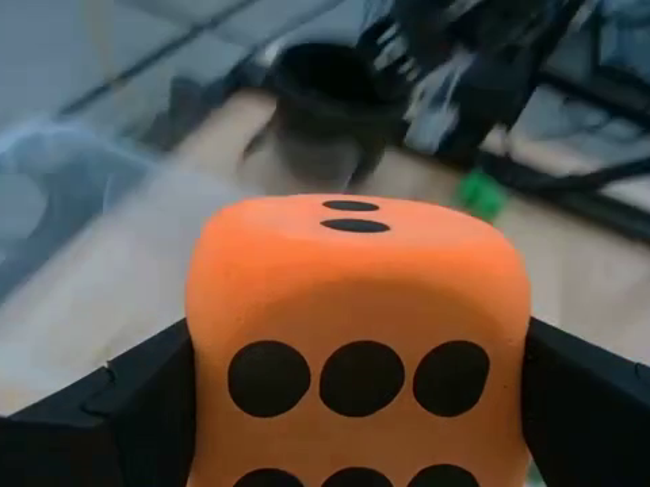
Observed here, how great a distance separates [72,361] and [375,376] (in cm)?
38.8

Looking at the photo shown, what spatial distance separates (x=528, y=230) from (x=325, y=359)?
61.3 cm

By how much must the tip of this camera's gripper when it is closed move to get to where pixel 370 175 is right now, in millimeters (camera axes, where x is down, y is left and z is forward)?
(-116, -56, 508)

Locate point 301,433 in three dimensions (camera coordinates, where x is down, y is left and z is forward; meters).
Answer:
(0.037, 0.005, 0.084)

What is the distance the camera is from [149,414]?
0.069m

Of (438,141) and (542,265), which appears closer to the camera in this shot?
(542,265)

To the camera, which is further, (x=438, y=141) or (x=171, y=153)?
(x=438, y=141)

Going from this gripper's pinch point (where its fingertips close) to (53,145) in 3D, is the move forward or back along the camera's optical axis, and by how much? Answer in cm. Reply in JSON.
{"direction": "forward", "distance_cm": 26.1}

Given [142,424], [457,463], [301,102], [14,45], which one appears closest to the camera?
[142,424]

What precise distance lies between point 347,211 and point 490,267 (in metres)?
0.035

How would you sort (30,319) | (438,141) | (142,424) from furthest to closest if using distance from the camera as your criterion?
(438,141) → (30,319) → (142,424)

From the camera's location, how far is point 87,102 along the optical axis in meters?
1.910

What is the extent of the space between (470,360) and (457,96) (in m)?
0.611

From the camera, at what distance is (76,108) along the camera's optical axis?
6.117 ft

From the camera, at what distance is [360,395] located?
8.4 cm

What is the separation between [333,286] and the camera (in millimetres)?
80

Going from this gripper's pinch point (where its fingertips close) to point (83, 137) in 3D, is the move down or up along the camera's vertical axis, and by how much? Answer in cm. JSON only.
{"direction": "up", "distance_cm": 11.8}

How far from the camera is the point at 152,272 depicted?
0.459m

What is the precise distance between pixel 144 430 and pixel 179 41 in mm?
2706

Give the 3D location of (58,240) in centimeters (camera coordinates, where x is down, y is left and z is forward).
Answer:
(-0.3, 27.9, 44.9)

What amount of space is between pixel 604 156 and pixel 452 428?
869 millimetres

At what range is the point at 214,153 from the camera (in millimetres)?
600

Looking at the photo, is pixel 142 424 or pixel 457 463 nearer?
pixel 142 424

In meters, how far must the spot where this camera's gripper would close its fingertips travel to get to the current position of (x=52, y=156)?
0.377

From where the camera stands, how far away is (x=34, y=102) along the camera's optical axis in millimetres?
1841

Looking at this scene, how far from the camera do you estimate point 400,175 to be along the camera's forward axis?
65.2 centimetres

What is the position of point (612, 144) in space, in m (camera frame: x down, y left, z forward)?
(-0.183, -0.530, 0.820)
